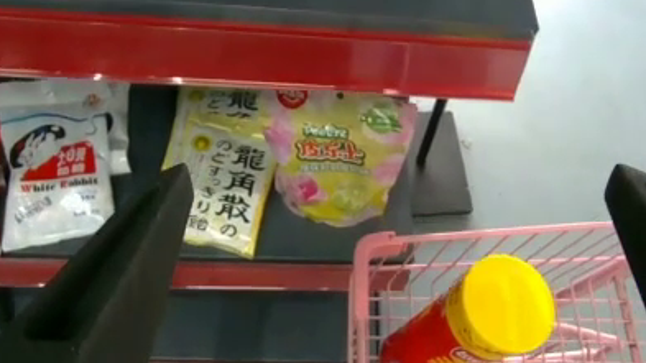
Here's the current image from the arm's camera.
Input: What's the straight distance from the spot at (482,186) over to the yellow plastic lid at (469,327)? (Unit: m)
Output: approximately 1.056 m
Input: What depth would a depth sensor at the camera report for the yellow plastic lid at (469,327)? (Unit: m)
Output: approximately 0.353 m
Input: Tell me how far into the scene the spot at (175,309) sits, measured from the camera. (Unit: m)
Output: approximately 1.037 m
Input: How far away does the spot at (209,337) sit from the point where this was shot? (Unit: m)
Output: approximately 1.014 m
Input: From the camera's point of view, which is nearer: the spot at (387,215) or the spot at (97,25)?
Output: the spot at (97,25)
Input: how much further back is the spot at (482,186) compared to the spot at (87,63)
(Unit: m)
Output: approximately 1.021 m
Input: Estimate the true distance between the spot at (387,215) and the spot at (230,2). (Unit: m)
Output: approximately 0.435 m
Input: For this image, determine the depth of the spot at (230,2). (Unit: m)
Output: approximately 0.328 m
